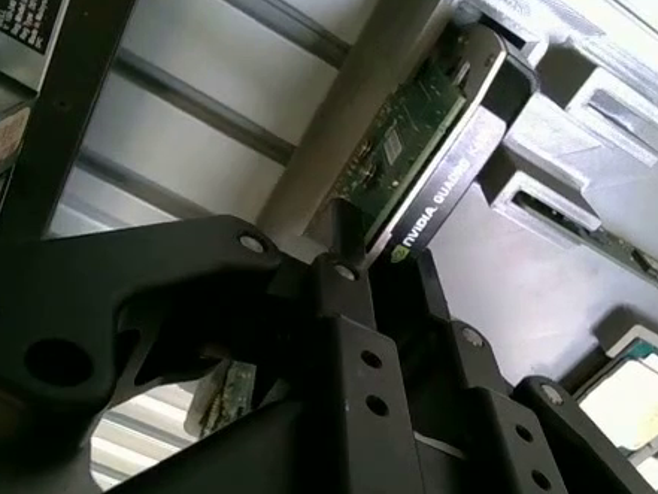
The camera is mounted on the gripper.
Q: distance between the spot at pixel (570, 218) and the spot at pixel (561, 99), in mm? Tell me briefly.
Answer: It's about 38 millimeters.
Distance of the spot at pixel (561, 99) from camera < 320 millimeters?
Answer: yes
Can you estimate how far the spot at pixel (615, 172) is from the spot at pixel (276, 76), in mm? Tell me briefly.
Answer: I'd say 121 millimeters.
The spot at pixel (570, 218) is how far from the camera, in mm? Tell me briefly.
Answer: Estimated at 187 millimeters.
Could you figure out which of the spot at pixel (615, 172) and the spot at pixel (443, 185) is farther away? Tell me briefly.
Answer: The spot at pixel (615, 172) is further.
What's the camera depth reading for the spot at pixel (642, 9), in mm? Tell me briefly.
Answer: I'd estimate 183 millimeters.
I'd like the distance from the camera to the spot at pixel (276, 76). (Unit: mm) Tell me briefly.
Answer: Estimated at 198 millimeters.
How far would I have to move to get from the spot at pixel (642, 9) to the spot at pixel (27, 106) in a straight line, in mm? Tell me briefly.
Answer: I get 192 millimeters.
